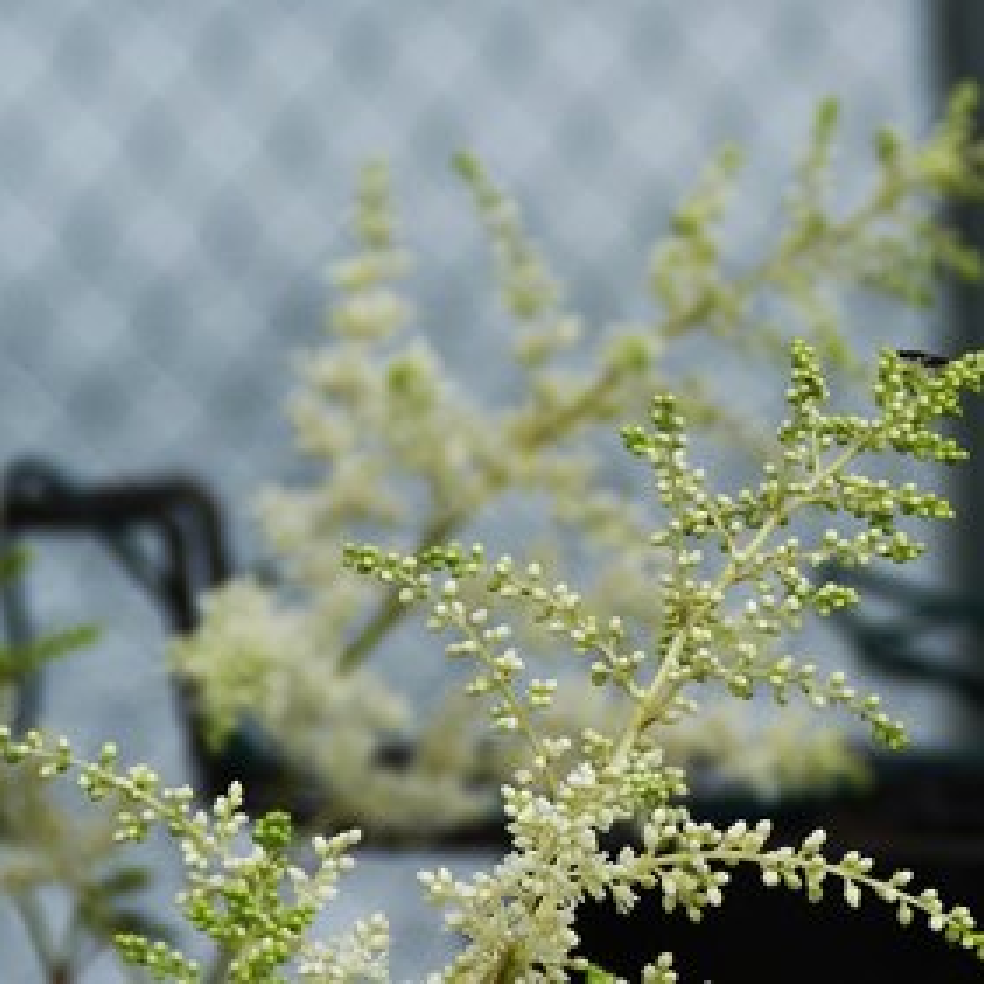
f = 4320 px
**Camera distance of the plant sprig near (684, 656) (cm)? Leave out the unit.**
61.7

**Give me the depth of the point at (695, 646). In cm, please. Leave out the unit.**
61.6

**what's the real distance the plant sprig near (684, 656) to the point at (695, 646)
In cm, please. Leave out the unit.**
0.2

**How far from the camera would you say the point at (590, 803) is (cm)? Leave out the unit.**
60.4

